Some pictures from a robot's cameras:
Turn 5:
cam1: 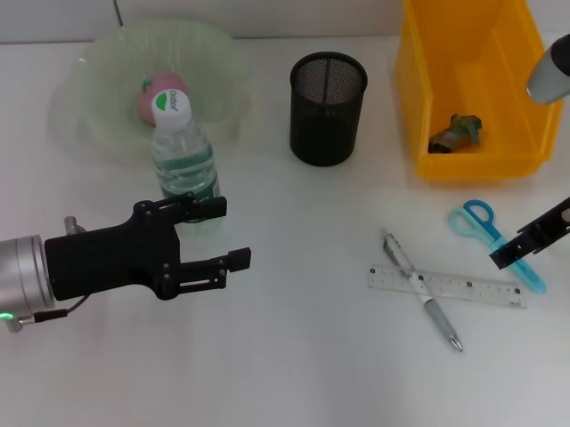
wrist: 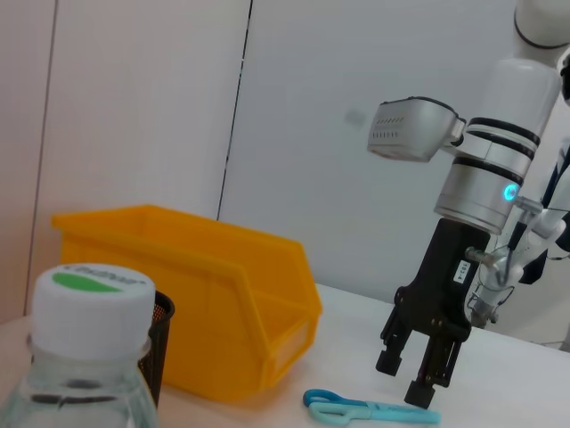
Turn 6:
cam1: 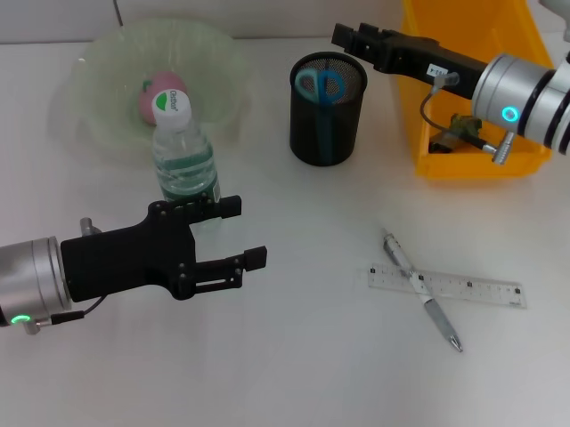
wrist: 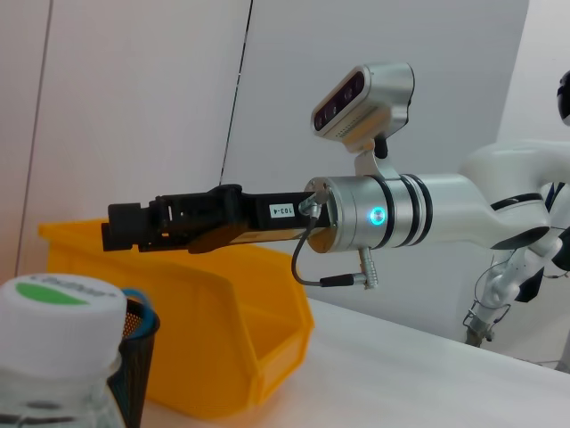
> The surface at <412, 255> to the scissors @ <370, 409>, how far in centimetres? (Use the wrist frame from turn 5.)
39.7 cm
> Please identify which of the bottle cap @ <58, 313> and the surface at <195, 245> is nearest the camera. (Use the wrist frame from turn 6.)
The bottle cap @ <58, 313>
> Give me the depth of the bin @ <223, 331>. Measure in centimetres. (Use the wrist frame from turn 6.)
40.7 cm
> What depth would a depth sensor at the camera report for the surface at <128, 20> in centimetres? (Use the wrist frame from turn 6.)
59.9 cm
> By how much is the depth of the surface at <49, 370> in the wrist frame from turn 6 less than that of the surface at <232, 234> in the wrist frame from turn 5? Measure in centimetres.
41.9 cm
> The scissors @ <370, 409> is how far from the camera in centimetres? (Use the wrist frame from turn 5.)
46.5 cm
